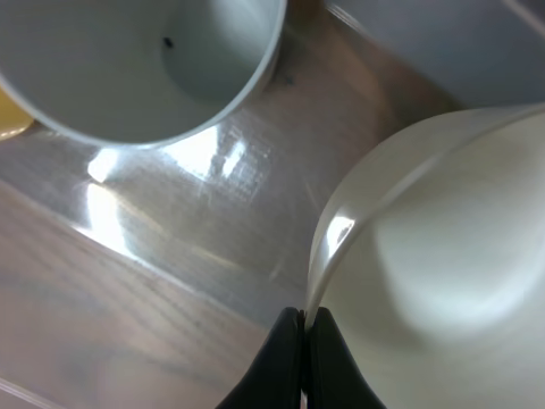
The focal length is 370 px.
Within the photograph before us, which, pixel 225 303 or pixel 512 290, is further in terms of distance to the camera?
pixel 225 303

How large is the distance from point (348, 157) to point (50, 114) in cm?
12.8

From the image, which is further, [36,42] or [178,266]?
[178,266]

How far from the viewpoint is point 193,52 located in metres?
0.18

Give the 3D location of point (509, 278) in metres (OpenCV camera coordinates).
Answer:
(0.091, 0.029, 0.134)

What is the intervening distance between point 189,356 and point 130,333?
3.7 cm

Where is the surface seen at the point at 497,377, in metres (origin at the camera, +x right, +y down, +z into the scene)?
(0.084, 0.065, 0.130)

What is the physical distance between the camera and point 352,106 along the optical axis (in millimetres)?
177

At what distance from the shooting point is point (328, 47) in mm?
171

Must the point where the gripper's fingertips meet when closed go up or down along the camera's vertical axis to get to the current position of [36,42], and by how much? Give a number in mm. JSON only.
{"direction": "up", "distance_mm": 80}

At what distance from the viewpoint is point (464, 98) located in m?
0.17

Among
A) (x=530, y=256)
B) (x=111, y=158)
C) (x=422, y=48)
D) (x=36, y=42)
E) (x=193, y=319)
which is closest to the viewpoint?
(x=36, y=42)

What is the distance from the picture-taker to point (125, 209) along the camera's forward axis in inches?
7.86

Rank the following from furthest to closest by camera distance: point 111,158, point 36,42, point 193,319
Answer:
1. point 193,319
2. point 111,158
3. point 36,42

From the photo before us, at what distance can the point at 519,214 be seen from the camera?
12.7 centimetres

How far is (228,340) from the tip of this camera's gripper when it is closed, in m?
0.14

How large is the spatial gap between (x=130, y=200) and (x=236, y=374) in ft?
0.39

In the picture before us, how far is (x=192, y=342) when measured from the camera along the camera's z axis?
0.722 feet

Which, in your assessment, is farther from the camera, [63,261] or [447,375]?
[63,261]

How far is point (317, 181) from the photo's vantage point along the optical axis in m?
0.19

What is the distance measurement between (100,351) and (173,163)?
12.4 centimetres

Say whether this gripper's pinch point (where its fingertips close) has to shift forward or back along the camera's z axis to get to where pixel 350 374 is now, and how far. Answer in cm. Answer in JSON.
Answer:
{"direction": "back", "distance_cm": 3.4}

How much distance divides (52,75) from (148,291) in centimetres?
13.4

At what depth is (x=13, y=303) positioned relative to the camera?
22.0cm

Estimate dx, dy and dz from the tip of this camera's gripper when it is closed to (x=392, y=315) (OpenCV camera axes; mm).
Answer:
(39, 8, 44)

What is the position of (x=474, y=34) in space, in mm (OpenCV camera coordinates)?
(95, -80, 164)

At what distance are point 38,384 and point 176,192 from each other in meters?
0.15
